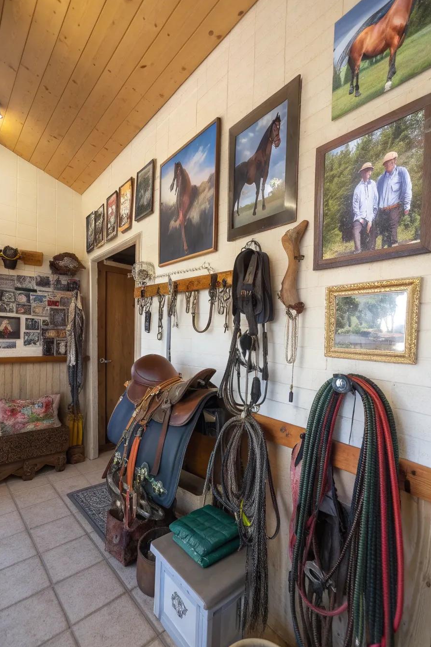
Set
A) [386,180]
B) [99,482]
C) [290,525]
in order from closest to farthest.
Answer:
[386,180], [290,525], [99,482]

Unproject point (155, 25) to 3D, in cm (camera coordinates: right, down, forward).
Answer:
(-33, -164, 172)

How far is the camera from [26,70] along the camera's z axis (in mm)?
2250

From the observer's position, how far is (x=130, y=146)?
109 inches

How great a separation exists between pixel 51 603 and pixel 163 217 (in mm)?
2460

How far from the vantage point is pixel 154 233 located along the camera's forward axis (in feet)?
7.96

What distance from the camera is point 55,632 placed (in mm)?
1345

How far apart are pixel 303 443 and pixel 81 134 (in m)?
3.13

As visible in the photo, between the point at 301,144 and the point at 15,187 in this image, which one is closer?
the point at 301,144

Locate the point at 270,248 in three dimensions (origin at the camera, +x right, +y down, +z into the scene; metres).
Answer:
(0.27, -0.36, 1.46)

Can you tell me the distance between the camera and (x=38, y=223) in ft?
11.4

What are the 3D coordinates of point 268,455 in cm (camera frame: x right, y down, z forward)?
(25, 64, 136)

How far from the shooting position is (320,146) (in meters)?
1.24

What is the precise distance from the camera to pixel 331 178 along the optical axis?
1189mm

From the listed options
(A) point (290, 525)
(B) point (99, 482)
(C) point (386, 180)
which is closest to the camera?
(C) point (386, 180)

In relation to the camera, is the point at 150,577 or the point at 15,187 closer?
the point at 150,577

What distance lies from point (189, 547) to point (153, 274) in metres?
1.85

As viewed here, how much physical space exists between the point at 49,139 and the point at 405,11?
304cm

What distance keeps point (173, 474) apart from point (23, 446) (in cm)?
233

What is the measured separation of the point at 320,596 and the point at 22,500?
2.66 meters

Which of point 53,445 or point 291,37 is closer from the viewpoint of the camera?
point 291,37

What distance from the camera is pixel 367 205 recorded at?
107 cm

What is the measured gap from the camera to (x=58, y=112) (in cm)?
257
